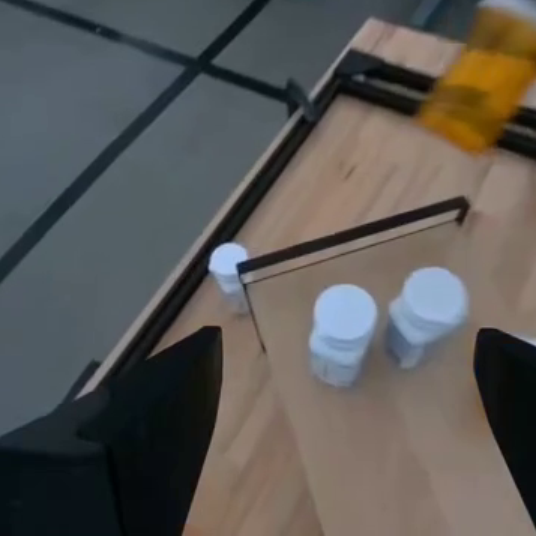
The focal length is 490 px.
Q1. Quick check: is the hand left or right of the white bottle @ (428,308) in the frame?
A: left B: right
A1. A

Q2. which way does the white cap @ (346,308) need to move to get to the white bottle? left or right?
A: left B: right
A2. B

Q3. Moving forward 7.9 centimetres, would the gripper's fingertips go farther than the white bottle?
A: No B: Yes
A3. A

